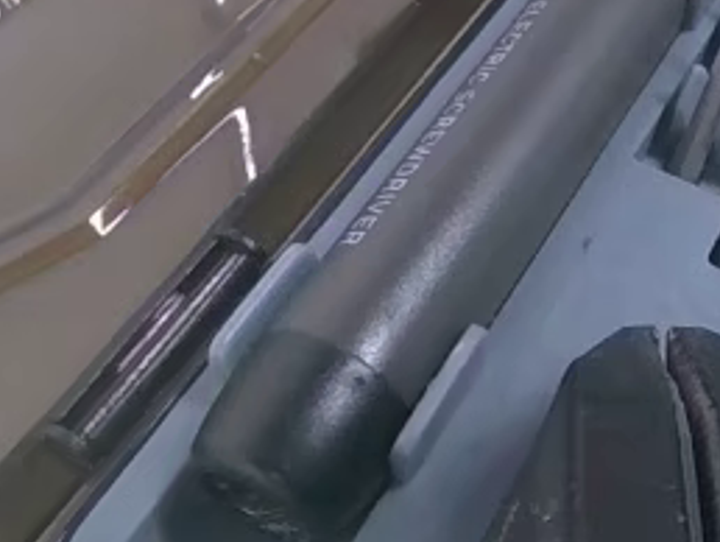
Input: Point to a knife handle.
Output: I'd need a view that shows the knife handle, and this one doesn't.
Input: Find the real distance, not the image one, between pixel (x=545, y=537) and pixel (x=166, y=434). No need to be exact.
Output: Just about 5 cm.
Input: Where in the image do you see a driver handle, and how far from the camera (in centimeters)?
Output: (x=506, y=163), 11 cm
